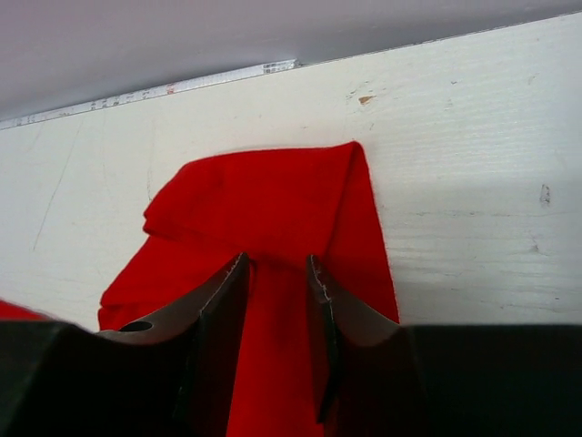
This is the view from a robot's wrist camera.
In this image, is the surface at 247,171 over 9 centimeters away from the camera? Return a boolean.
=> true
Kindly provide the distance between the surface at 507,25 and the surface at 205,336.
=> 15.7 centimeters
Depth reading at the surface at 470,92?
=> 13.9 centimeters
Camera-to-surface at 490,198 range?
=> 13.2 centimeters
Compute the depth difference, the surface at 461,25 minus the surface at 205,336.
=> 7.2 centimeters
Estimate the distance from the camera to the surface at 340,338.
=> 6.8 centimeters
